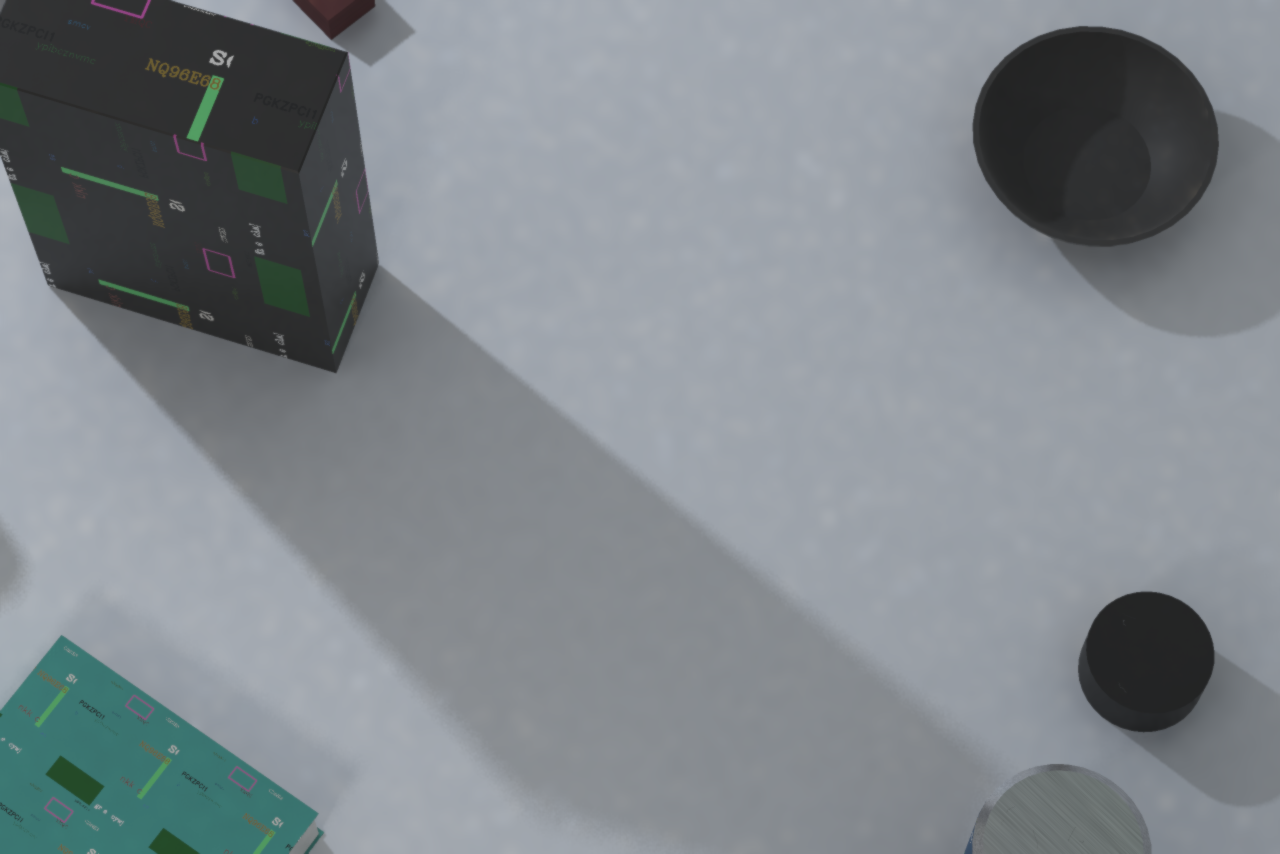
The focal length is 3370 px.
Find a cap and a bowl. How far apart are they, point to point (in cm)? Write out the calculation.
Cap: pixel (1146, 661), depth ≈ 149.9 cm
Bowl: pixel (1095, 136), depth ≈ 162.5 cm
Gap in the image plane ≈ 24.5 cm
Depth gap = 162.5 - 149.9 = 12.6 cm
Straight-line distance = sqrt(gap in the image plane^2 + depth gap^2) = sqrt(24.5^2 + 12.6^2) = 27.6 cm
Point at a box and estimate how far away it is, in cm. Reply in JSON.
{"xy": [190, 169], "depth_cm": 141.6}
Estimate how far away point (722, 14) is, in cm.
165.3
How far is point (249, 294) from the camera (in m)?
1.523
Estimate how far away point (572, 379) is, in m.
1.579
